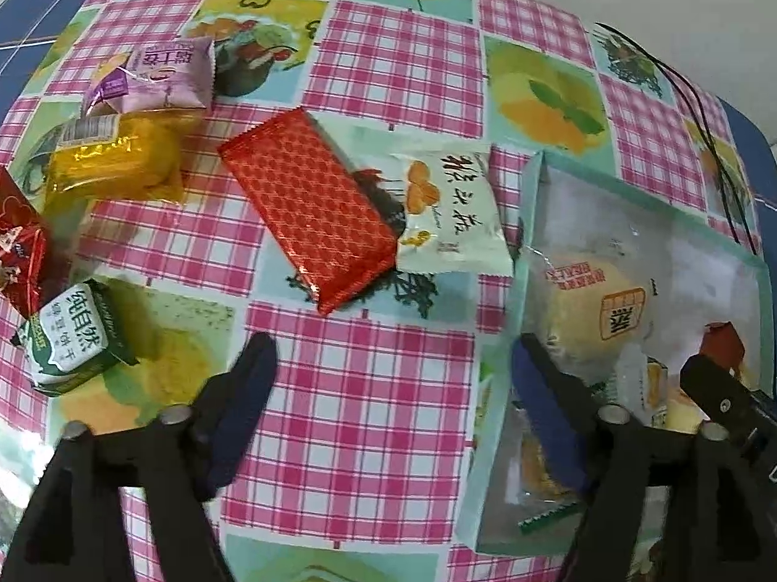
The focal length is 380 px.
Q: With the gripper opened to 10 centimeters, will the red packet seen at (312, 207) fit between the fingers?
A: yes
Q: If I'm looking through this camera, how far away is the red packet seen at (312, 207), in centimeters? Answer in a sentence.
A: Relative to the camera, the red packet seen at (312, 207) sits at a depth of 19.8 centimeters.
